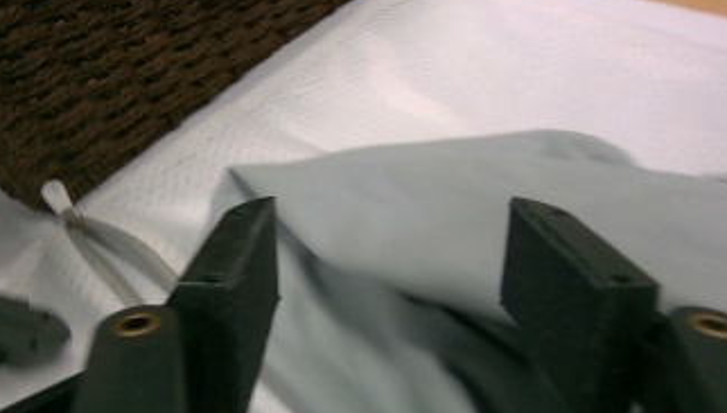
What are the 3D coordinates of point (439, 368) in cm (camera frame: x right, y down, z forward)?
(2.7, 5.9, 17.9)

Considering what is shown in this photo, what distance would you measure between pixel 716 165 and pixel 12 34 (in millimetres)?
322

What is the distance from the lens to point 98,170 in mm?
244

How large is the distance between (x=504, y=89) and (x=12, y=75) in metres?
0.247

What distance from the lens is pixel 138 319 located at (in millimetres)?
68

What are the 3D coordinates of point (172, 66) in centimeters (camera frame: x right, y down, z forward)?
(-10.2, -7.5, 25.8)

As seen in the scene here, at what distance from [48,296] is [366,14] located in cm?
26.5

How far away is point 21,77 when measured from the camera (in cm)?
19.5

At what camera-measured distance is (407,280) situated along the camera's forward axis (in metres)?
0.199

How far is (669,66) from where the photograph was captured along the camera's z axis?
30.0 centimetres

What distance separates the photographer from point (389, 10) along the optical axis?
1.152 feet

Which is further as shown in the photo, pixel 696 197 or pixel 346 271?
pixel 696 197

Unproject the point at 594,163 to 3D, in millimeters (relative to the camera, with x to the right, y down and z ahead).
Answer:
(113, -21, 242)

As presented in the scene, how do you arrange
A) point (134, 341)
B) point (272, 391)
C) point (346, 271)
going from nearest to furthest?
point (134, 341) → point (272, 391) → point (346, 271)

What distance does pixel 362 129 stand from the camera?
27.1cm

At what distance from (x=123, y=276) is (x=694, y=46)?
356 mm

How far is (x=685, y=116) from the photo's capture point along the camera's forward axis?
272mm

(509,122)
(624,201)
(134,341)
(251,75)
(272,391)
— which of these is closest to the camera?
(134,341)

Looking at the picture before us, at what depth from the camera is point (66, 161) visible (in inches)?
8.99

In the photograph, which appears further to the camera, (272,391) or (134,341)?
(272,391)

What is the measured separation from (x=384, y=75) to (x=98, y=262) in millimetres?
190

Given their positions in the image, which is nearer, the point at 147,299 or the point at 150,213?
the point at 147,299

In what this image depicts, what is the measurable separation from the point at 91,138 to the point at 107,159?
0.014 m
